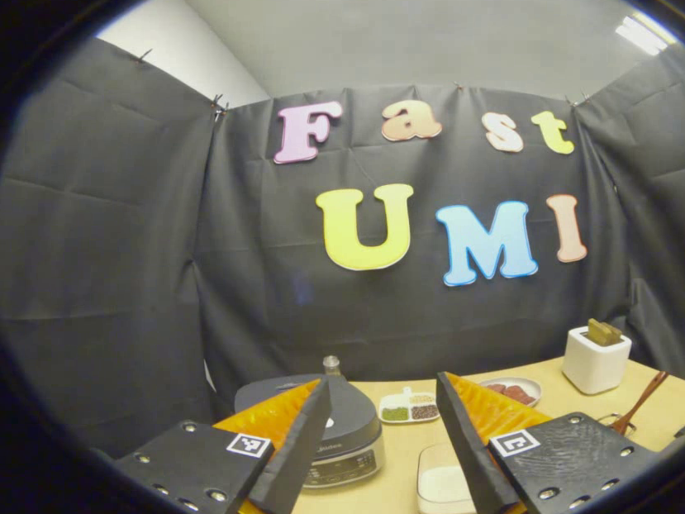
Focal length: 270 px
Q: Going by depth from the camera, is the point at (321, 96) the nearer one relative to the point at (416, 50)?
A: Yes
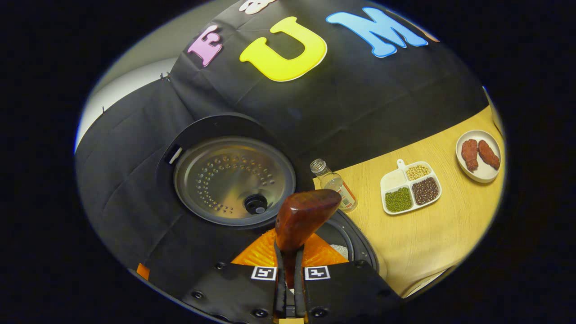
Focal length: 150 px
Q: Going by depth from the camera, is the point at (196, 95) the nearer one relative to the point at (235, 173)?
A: No
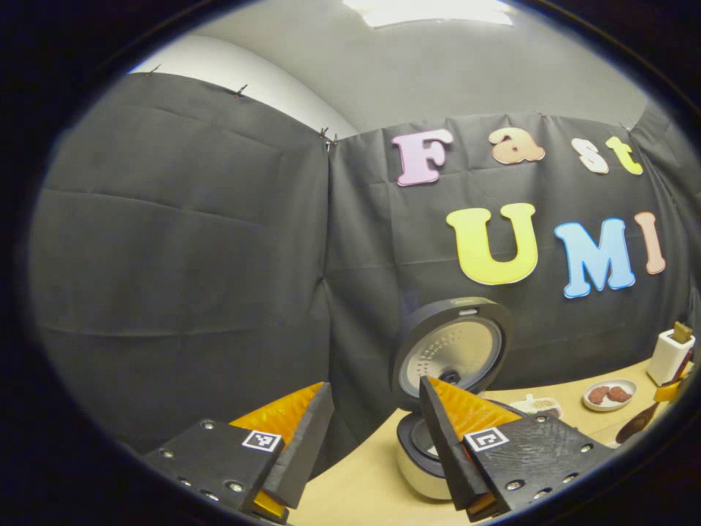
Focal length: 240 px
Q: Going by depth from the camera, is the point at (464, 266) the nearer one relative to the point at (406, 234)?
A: Yes
